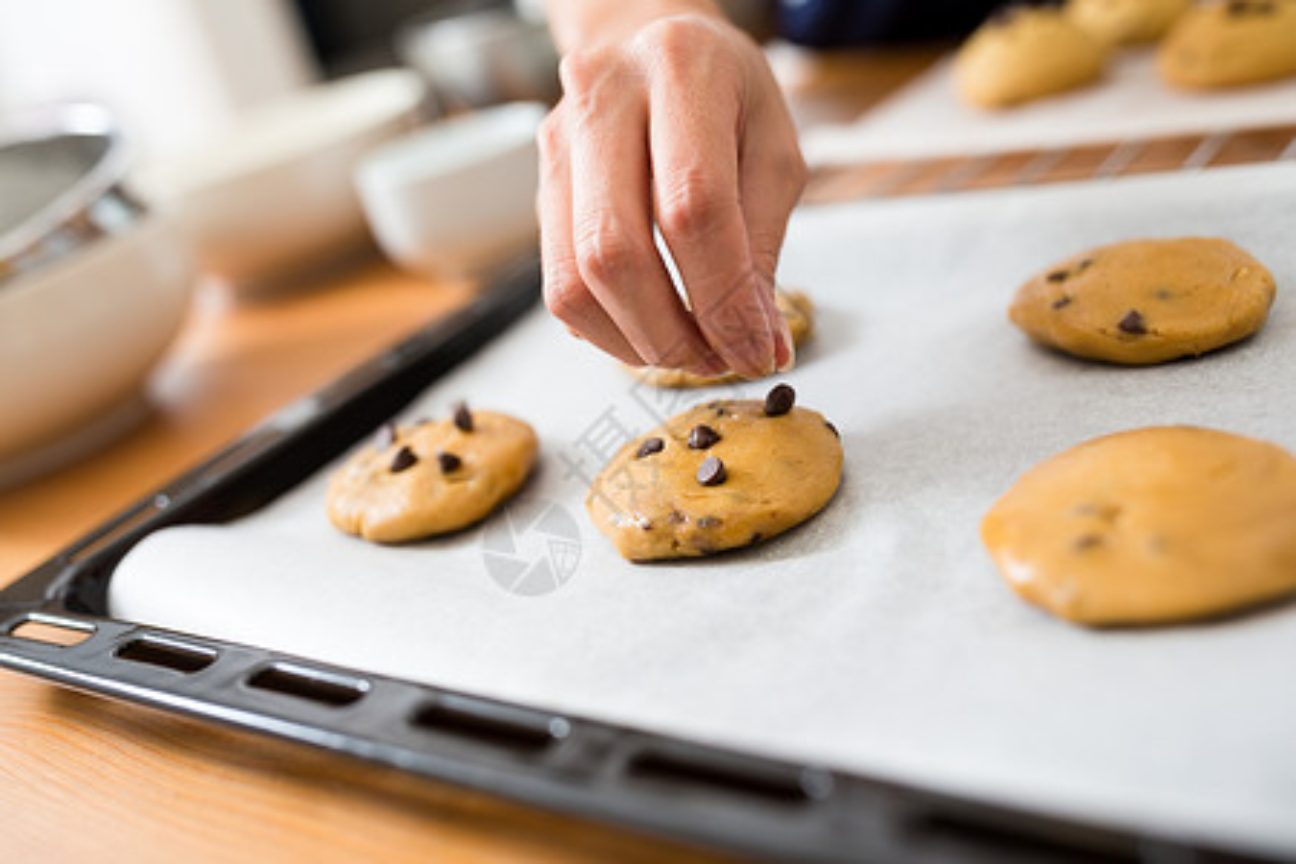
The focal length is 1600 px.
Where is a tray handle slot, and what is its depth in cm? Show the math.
Position in the image: (724, 776)
Edges: (626, 764), (819, 796)
Size in the image = sqrt((819 - 626)^2 + (796 - 764)^2) = 196 px
Real size ≈ 3.9 cm
Depth = focal length * real size / size in the image = 1600 * 3.9 / 196 = 31.8 cm
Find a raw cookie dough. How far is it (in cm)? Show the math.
Position in the image: (1147, 300)
Edges: (1009, 312), (1274, 289)
Size in the image = sqrt((1274 - 1009)^2 + (312 - 289)^2) = 266 px
Real size ≈ 7.2 cm
Depth = focal length * real size / size in the image = 1600 * 7.2 / 266 = 43.3 cm
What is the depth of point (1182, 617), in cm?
33.0
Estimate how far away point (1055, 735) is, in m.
0.309
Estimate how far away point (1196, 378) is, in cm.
41.9
